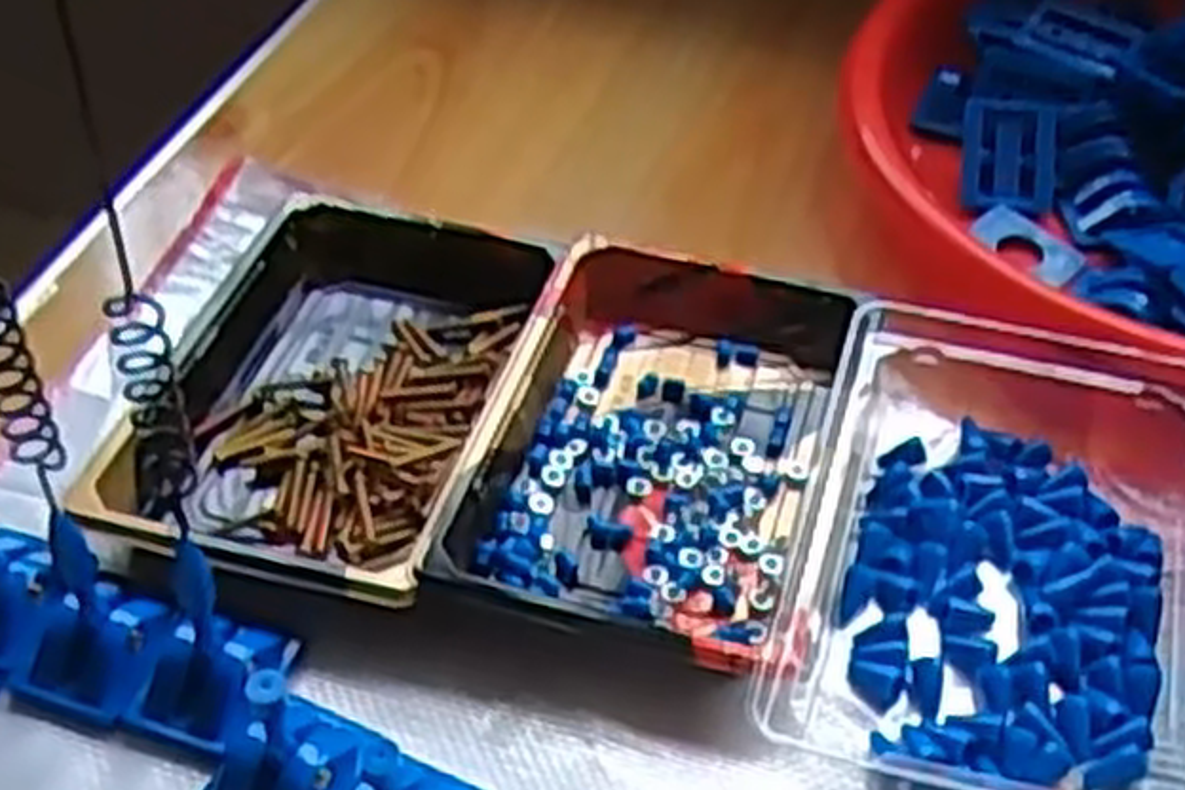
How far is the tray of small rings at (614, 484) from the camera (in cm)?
45.8
